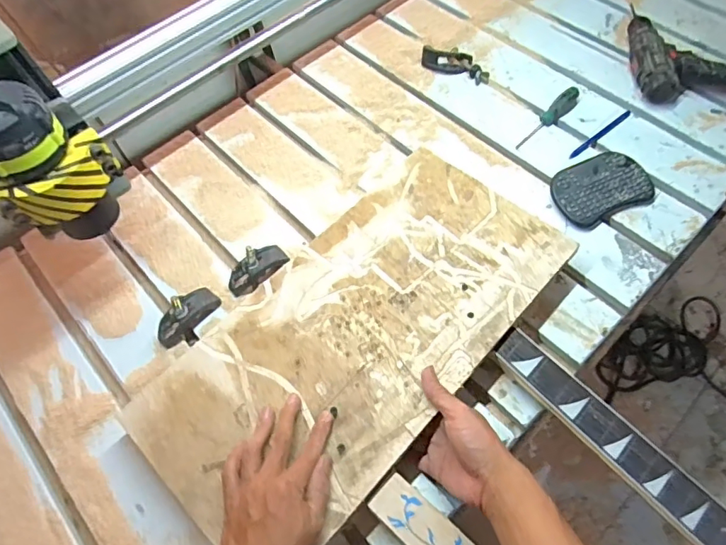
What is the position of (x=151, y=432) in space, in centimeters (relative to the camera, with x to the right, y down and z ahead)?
(-22.7, 17.2, 55.9)

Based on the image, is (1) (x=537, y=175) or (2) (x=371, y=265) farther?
(1) (x=537, y=175)

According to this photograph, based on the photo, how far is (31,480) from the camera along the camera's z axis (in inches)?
23.65

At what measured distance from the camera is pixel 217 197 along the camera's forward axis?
0.769 metres

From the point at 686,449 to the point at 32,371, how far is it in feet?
4.614

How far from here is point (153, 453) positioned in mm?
548

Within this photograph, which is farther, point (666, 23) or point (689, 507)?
point (666, 23)

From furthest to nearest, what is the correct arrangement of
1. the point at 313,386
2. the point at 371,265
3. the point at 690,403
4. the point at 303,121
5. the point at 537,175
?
the point at 690,403, the point at 303,121, the point at 537,175, the point at 371,265, the point at 313,386

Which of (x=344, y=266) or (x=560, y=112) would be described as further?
(x=560, y=112)

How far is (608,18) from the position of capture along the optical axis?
869mm

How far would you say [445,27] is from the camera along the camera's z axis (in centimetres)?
89.9

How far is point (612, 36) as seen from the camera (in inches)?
33.28

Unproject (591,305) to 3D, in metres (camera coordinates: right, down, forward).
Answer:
(0.292, 0.042, 0.623)

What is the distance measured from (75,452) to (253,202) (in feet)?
1.273

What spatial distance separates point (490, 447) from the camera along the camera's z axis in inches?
18.61

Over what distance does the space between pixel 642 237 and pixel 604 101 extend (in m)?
0.256

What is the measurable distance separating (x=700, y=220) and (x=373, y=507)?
56.3 centimetres

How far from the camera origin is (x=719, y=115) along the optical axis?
0.742 metres

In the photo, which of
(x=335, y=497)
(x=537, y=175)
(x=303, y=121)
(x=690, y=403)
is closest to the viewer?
(x=335, y=497)

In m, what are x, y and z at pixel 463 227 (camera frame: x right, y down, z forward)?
(0.129, -0.058, 0.634)

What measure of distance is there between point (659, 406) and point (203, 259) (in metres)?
1.214

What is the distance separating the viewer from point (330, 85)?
0.855 metres

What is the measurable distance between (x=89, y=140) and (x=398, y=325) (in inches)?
14.74
